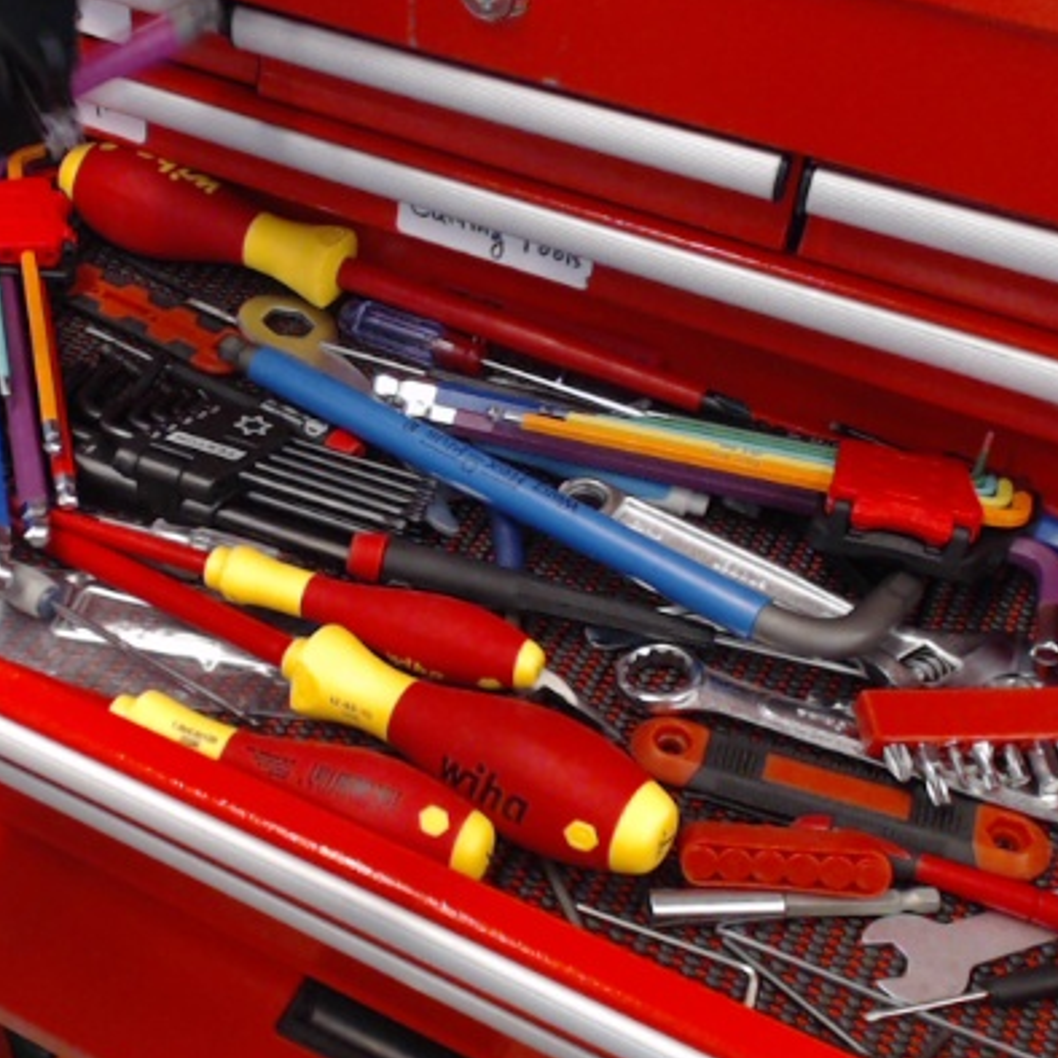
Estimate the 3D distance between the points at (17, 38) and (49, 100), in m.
0.017
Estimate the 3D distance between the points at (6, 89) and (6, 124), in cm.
2.3
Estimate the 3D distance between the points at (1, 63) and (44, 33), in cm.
1.9
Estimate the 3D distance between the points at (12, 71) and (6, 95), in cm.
0.8
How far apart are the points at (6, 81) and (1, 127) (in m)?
0.016
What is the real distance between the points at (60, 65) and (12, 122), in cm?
5.3
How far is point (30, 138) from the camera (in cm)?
47.2
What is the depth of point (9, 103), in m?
0.446
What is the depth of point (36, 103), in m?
0.433
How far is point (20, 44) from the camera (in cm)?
41.9
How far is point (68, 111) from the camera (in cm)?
42.9
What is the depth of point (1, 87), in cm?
44.0
